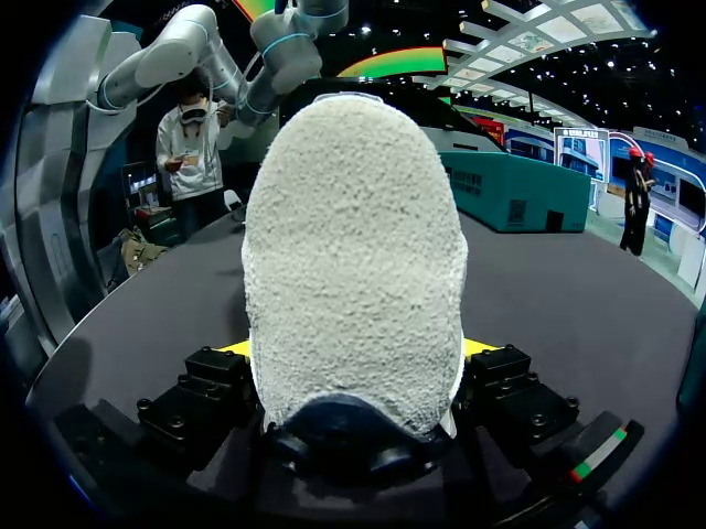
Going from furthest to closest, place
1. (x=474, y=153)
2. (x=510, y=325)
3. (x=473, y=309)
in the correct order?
(x=474, y=153) > (x=473, y=309) > (x=510, y=325)

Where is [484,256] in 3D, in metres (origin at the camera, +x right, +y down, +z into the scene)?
(0.167, 0.003, 0.277)

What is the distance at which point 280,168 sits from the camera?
58 mm

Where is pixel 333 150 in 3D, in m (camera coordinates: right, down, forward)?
(-0.006, -0.027, 0.057)

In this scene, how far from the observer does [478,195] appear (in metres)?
0.421

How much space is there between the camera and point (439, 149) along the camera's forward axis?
94.24 inches

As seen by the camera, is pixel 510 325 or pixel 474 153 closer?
pixel 510 325

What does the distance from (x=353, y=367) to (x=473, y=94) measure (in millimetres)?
6940

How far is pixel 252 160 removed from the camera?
2.356 metres

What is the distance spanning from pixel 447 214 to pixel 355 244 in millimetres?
27

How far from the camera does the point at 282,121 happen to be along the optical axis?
7.595 feet

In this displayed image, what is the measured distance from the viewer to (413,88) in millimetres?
2167

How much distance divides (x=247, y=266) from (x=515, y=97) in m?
7.752

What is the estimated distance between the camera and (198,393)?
5.0 cm

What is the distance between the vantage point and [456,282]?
0.200 ft

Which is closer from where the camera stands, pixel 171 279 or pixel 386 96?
pixel 171 279

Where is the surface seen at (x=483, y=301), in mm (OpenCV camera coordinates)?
(113, 43, 187)

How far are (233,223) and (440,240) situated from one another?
55.2cm

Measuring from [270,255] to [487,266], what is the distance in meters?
0.259

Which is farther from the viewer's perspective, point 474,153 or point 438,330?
point 474,153

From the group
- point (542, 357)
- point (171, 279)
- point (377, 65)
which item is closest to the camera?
point (542, 357)

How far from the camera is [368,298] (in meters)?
0.056

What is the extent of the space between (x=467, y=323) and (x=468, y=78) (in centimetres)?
693.8
